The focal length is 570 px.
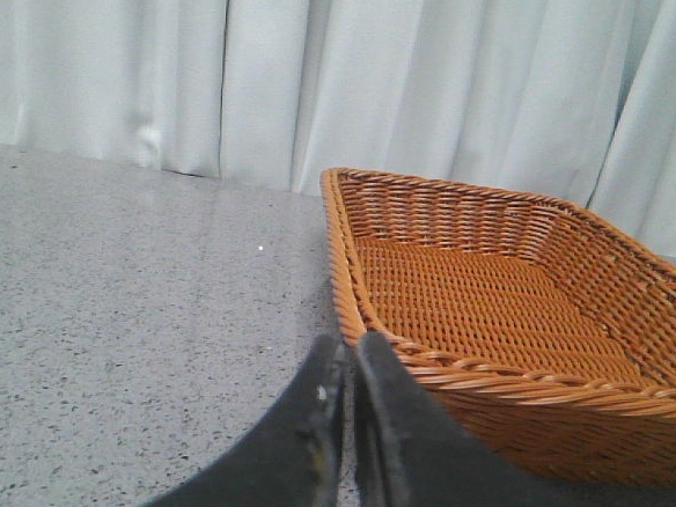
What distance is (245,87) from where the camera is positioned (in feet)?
1.975

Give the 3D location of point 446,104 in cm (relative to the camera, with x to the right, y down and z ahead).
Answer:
(12.0, -16.4, 62.5)

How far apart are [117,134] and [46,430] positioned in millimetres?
455

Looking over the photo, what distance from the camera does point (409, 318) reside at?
0.373 m

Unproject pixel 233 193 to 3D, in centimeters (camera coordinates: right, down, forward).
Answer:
(-11.1, -6.3, 60.5)

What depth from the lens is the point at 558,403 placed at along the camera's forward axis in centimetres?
20.4

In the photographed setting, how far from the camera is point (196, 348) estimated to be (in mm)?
315

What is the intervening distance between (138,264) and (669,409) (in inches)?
12.92

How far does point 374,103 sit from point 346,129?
4.1cm

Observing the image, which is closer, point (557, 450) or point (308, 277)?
point (557, 450)

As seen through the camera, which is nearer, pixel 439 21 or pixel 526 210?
pixel 526 210

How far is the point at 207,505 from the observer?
0.056 meters

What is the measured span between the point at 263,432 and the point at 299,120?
22.90 inches

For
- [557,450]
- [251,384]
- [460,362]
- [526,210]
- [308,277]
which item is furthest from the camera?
[526,210]

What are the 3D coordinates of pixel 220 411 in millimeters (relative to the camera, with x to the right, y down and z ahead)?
(-55, 73, 270)

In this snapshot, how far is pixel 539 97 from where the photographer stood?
1.982 feet

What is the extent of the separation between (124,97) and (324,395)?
0.604 metres

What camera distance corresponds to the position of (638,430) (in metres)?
0.225

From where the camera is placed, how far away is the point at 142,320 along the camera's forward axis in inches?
13.16

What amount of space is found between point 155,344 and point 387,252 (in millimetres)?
219

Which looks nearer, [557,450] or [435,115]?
[557,450]

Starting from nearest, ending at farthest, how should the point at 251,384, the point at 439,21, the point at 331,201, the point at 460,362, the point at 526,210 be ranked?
the point at 460,362 → the point at 251,384 → the point at 331,201 → the point at 526,210 → the point at 439,21

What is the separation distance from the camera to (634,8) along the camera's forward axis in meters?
0.590
